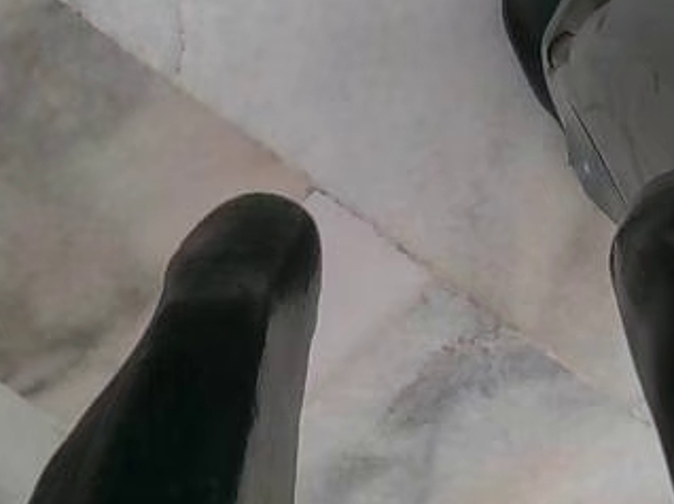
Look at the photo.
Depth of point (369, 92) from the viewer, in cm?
58.4 cm

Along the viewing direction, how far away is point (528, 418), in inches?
25.4 in

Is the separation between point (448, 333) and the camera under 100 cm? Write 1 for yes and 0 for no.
1

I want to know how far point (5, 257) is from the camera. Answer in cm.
66.9 cm

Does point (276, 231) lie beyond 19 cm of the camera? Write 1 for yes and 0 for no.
0

